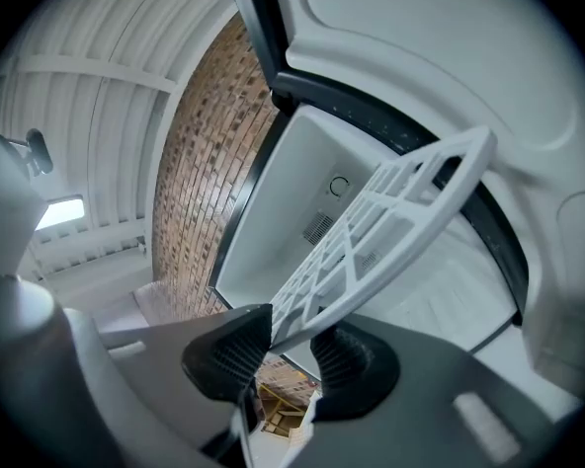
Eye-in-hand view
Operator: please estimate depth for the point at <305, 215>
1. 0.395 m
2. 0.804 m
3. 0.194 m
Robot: 1
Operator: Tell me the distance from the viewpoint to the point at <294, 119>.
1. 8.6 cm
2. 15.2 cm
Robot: 2
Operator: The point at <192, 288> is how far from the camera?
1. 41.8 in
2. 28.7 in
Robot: 1
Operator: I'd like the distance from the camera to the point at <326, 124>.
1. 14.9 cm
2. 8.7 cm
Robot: 1
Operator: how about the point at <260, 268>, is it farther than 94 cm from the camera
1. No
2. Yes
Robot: 1
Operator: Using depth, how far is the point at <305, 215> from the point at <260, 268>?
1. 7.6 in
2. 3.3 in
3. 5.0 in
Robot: 1
